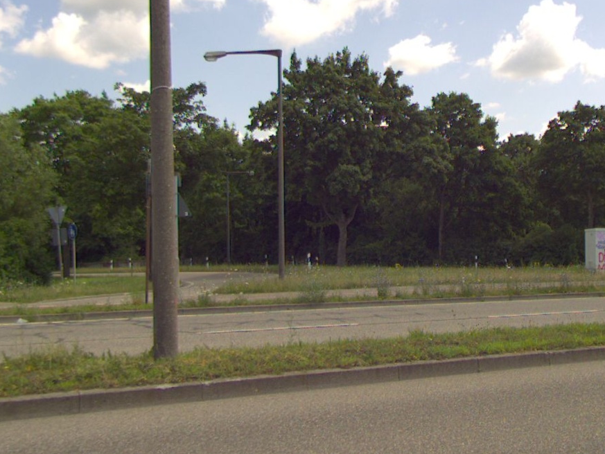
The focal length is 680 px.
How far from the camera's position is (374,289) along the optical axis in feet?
56.9

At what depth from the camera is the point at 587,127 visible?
4672 cm

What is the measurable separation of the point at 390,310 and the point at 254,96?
3244cm

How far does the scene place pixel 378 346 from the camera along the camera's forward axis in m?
7.13

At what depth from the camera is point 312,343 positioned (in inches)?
280

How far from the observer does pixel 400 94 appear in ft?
144

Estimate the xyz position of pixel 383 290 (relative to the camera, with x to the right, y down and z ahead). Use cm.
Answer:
(210, 155, 1734)

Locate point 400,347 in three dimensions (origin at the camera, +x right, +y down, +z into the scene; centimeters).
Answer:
(104, 121, 706)

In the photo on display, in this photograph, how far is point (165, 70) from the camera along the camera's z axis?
6.70 m

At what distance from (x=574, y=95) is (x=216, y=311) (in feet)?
145

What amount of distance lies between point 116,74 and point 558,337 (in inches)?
1242

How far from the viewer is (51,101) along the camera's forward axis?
53134 mm

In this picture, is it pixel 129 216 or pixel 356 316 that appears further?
pixel 129 216

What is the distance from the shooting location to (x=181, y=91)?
35986mm

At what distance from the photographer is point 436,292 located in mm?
17768

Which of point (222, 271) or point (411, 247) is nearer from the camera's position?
point (222, 271)

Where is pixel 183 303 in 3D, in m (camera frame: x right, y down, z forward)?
(-2.55, 1.61, 15.21)

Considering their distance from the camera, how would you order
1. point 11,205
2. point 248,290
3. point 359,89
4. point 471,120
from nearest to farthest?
point 248,290, point 11,205, point 359,89, point 471,120

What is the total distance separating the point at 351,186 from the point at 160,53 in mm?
35057

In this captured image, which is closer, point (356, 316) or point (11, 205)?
point (356, 316)

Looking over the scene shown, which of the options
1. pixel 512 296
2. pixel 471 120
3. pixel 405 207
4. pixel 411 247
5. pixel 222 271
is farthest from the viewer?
pixel 405 207

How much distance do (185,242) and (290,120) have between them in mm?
36626

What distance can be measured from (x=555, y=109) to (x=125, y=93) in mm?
30272
